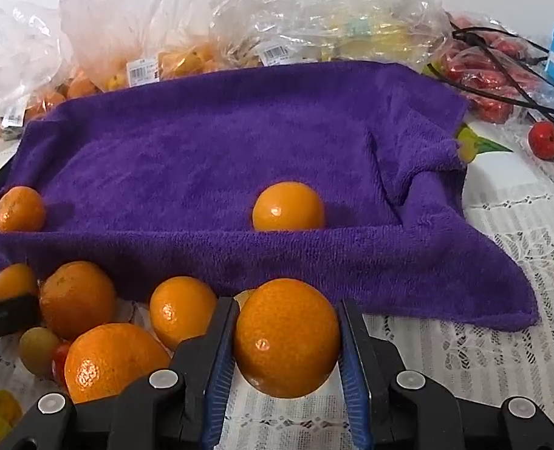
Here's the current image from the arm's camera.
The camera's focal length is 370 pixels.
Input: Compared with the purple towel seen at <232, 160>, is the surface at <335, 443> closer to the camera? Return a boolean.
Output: True
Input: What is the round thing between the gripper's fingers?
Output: An orange citrus fruit
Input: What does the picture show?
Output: A gripper holds an orange fruit in front of a purple cloth, with more fruit on the table and bagged produce behind.
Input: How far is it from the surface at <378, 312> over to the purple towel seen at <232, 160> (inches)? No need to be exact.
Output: About 6 inches, straight-line.
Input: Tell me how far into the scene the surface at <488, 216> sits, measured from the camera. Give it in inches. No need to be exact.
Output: 7 inches, roughly.
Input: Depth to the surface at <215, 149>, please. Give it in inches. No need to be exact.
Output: Roughly 11 inches.
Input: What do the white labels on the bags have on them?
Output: They have dark printing that looks like barcodes.
